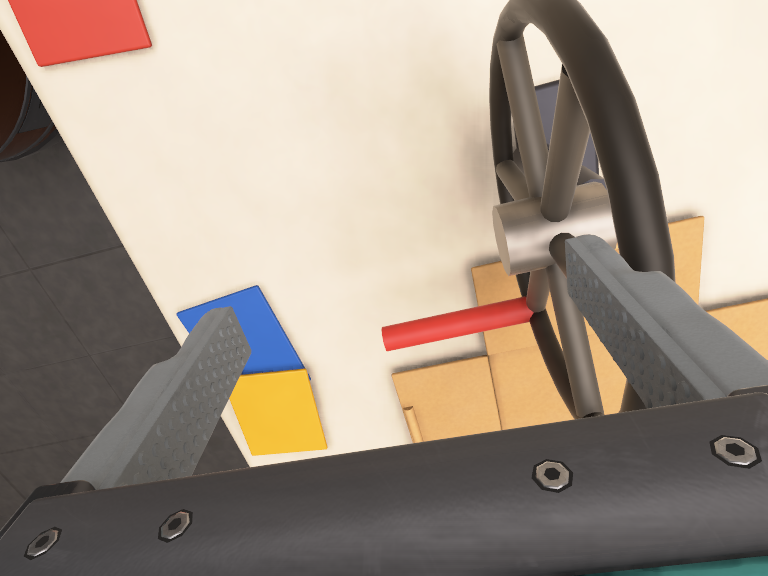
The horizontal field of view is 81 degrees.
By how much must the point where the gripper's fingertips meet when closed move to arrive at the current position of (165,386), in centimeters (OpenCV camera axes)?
(-6.1, 2.2, -3.5)

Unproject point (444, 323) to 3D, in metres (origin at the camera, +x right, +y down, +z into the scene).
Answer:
(0.051, 0.030, 0.379)

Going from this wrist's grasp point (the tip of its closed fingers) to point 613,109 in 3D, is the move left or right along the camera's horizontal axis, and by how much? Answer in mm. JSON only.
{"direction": "right", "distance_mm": 72}

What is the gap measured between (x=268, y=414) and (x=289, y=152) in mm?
313

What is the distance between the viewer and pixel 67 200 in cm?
126.8

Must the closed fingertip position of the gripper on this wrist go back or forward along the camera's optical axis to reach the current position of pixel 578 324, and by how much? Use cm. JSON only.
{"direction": "forward", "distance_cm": 11.6}

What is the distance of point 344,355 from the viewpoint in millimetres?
516

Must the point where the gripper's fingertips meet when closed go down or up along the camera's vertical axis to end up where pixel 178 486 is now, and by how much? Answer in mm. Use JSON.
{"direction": "down", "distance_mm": 26}

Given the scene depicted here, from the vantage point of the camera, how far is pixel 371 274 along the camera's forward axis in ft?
1.534

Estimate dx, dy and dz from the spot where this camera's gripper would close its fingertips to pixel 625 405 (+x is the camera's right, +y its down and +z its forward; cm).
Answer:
(9.6, 4.5, 3.5)

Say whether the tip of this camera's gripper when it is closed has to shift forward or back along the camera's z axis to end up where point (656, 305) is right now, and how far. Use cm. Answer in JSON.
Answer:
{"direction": "back", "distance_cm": 5.3}

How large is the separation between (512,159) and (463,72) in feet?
0.282

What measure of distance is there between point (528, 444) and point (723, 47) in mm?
455

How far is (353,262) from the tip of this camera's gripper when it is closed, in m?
0.312

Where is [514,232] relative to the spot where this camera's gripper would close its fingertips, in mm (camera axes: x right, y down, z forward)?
(69, -35, 103)

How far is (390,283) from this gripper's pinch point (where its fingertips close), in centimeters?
32.0

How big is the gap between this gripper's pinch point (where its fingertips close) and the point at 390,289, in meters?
0.323

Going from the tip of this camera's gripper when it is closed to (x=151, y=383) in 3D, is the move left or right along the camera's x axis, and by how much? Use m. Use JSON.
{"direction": "left", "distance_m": 0.066}

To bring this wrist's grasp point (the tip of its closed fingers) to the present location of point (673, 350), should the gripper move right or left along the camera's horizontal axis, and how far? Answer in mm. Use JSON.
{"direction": "right", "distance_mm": 52}

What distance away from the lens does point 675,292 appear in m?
0.102
